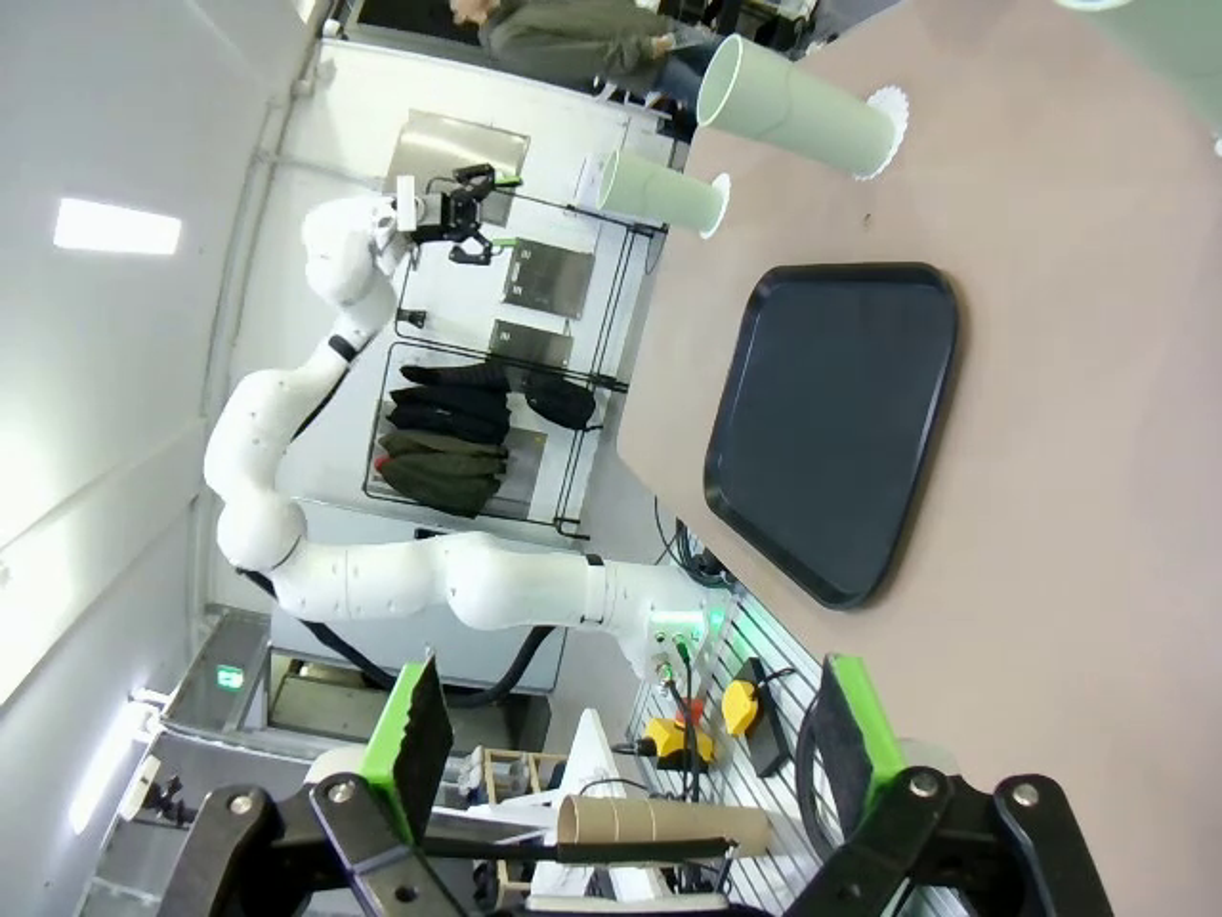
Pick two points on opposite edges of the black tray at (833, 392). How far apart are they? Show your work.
Real size: about 26.5 cm
Opposite edges: (785, 571), (869, 265)
Size in the image = sqrt((869 - 785)^2 + (571 - 265)^2) = 317 px
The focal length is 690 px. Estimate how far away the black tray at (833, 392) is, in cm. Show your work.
Distance = focal length * real size / size in the image = 690 * 26.5 / 317 = 57.7 cm
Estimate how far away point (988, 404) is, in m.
0.391
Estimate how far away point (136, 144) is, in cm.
219.2
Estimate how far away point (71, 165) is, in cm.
179.0
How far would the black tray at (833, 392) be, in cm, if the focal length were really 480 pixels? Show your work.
Distance = focal length * real size / size in the image = 480 * 26.5 / 317 = 40.1 cm
